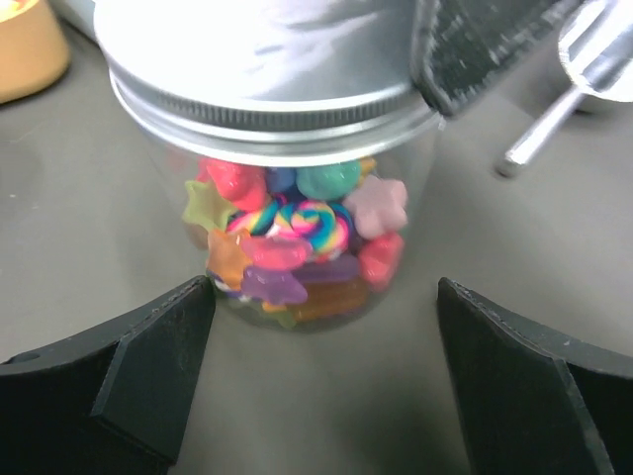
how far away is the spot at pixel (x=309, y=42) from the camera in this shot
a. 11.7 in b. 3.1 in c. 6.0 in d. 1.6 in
b
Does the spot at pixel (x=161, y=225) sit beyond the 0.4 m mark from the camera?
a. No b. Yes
a
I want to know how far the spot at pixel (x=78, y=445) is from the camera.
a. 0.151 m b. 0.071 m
b
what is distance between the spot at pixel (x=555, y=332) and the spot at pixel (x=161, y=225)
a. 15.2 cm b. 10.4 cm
a
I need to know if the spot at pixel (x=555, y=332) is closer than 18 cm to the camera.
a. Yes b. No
a
